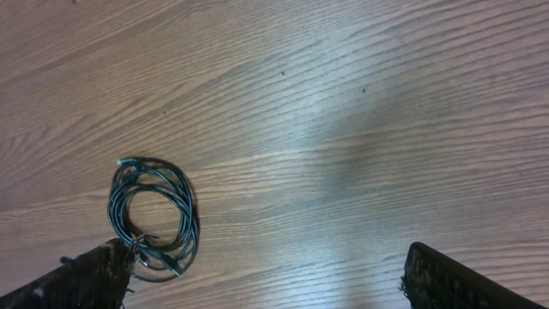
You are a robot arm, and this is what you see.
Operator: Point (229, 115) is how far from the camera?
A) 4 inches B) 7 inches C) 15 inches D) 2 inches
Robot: C) 15 inches
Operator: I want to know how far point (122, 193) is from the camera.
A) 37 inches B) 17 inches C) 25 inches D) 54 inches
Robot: B) 17 inches
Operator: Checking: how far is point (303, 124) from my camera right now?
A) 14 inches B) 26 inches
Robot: A) 14 inches
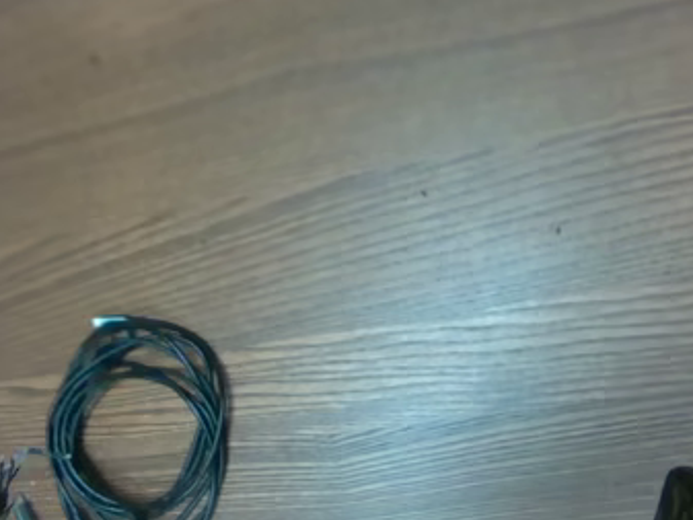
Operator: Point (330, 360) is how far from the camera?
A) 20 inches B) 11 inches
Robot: A) 20 inches
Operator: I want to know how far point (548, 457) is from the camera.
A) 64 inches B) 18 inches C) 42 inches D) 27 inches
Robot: B) 18 inches
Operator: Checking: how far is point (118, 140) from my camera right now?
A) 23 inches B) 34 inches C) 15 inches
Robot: A) 23 inches
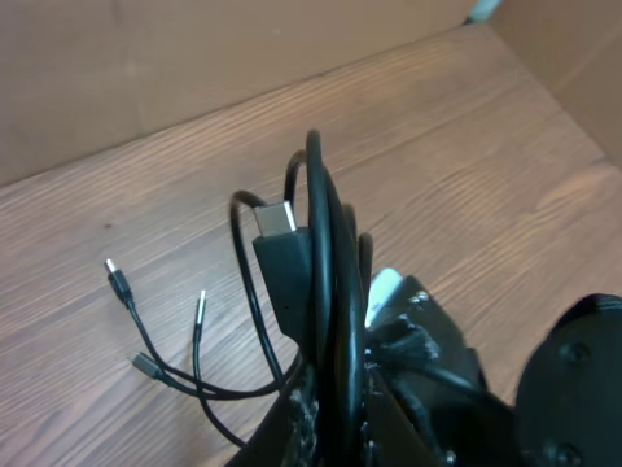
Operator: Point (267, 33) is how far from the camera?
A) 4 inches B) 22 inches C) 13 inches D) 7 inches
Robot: B) 22 inches
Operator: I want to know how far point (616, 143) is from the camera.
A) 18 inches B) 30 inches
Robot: B) 30 inches
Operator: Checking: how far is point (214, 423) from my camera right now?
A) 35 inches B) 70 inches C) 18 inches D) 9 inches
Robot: C) 18 inches
